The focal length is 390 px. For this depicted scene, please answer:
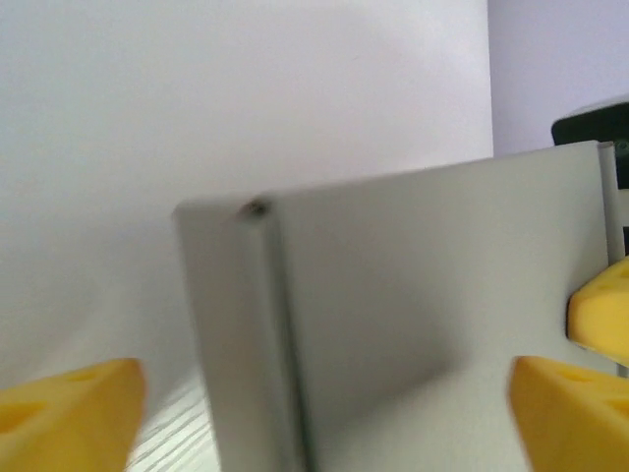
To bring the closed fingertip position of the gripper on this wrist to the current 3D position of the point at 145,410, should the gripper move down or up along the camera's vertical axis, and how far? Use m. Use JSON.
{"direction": "down", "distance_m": 0.021}

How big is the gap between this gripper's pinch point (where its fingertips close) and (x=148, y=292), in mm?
64

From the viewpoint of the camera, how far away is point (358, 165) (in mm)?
248

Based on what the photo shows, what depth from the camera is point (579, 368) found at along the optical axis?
0.082 m

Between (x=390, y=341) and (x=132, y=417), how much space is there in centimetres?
6.3

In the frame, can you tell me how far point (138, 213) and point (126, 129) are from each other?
0.026 metres

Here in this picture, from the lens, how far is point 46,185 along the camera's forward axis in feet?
0.323

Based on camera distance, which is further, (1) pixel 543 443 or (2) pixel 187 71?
(2) pixel 187 71

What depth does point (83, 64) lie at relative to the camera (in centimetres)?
10.6

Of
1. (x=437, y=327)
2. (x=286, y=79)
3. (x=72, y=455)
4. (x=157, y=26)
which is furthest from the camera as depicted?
(x=286, y=79)

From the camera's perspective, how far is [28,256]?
0.313 ft

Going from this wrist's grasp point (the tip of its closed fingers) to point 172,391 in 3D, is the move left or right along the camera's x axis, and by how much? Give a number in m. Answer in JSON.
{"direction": "left", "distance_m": 0.050}

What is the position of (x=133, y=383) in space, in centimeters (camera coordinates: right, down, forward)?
(-4.2, 3.5, 9.0)

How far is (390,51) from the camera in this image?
0.293 m

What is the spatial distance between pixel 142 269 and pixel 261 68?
0.102 m

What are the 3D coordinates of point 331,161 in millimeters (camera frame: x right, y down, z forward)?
(12, -42, 220)

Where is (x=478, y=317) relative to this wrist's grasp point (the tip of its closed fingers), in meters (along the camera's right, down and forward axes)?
(0.041, -0.014, 0.007)

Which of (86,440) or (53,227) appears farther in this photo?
(53,227)

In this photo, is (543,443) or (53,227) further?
(53,227)

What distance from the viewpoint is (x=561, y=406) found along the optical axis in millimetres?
74

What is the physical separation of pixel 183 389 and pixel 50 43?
0.112 meters

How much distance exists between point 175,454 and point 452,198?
0.407 ft

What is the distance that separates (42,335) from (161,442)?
0.056m

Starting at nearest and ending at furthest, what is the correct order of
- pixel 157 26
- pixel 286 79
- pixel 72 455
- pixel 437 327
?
pixel 72 455
pixel 437 327
pixel 157 26
pixel 286 79

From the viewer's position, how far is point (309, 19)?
0.656 feet

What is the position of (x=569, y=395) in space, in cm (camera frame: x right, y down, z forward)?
(4.9, 3.0, 7.2)

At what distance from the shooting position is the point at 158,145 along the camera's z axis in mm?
126
